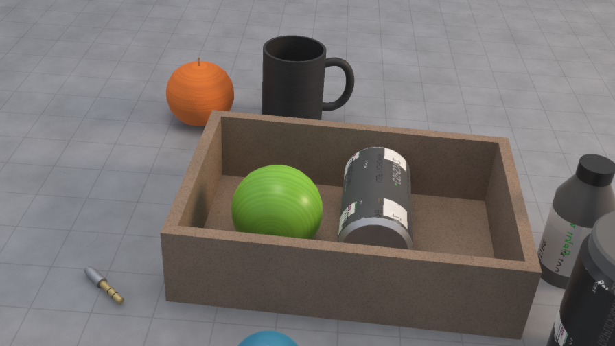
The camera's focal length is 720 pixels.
Prompt: Where along the depth axis is the spot at [587, 123], counting from the camera, in millimeters? Answer in a sentence.
Response: Its depth is about 909 millimetres.

Prompt: What's the camera's distance to the plug near [102, 283], in millimeters? Tell me briefly.
Response: Close to 619 millimetres.

Prompt: What's the length of the vector from the mug near [299, 78] to the plug near [102, 283], in millimeters? Tell me briefly.
Response: Estimated: 314 millimetres.

Prompt: depth check: the bottle near [575, 216] vs the spot at [152, 27], which is farther
Tell me briefly.
Response: Probably the spot at [152, 27].

